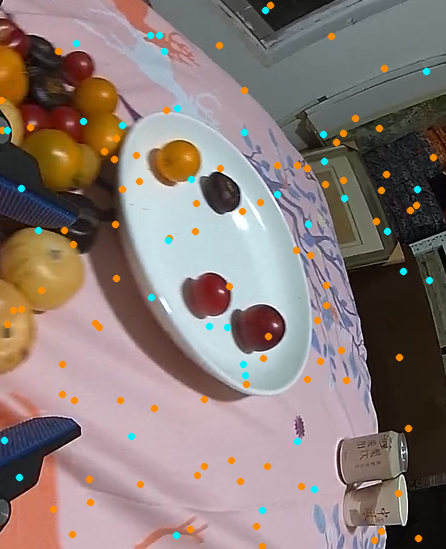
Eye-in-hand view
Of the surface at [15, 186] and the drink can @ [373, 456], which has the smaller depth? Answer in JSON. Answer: {"result": "surface at [15, 186]"}
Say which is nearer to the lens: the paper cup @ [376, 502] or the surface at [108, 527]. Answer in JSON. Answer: {"result": "surface at [108, 527]"}
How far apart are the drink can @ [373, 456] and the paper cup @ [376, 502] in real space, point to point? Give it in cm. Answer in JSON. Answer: {"result_cm": 6.4}
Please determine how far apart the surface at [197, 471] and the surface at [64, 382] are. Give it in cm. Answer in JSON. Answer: {"result_cm": 11.2}
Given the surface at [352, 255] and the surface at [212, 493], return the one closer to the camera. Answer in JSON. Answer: {"result": "surface at [212, 493]"}
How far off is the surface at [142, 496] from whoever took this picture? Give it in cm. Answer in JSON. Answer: {"result_cm": 16.5}
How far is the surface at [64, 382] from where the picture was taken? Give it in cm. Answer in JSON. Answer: {"result_cm": 16.8}
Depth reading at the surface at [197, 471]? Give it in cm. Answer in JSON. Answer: {"result_cm": 22.0}
